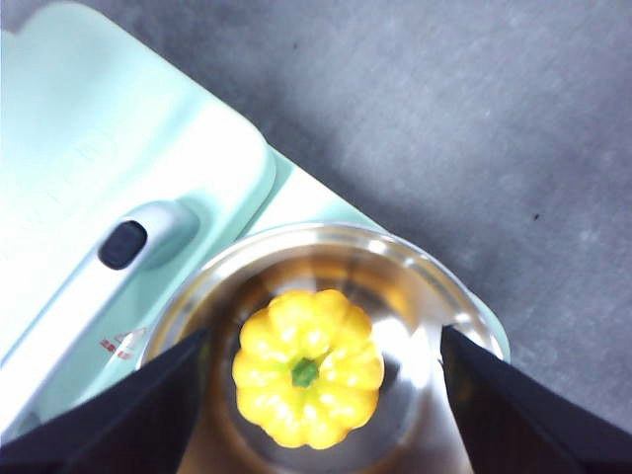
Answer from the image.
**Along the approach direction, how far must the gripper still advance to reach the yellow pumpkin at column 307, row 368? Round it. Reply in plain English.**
7 centimetres ahead.

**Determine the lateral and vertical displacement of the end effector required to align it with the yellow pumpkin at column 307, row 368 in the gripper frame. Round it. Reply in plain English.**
1 centimetre to the left and 6 centimetres down should do it.

